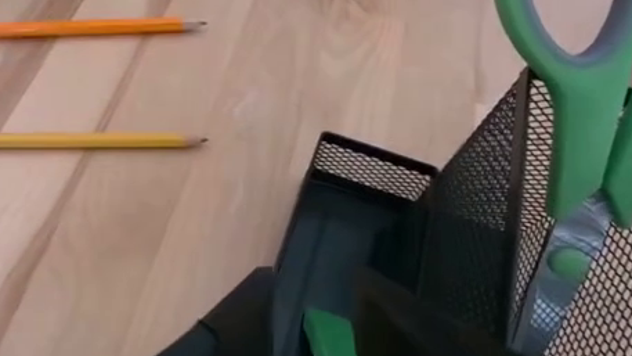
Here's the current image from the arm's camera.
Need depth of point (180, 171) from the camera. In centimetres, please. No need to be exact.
21
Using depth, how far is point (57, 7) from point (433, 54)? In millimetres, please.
221
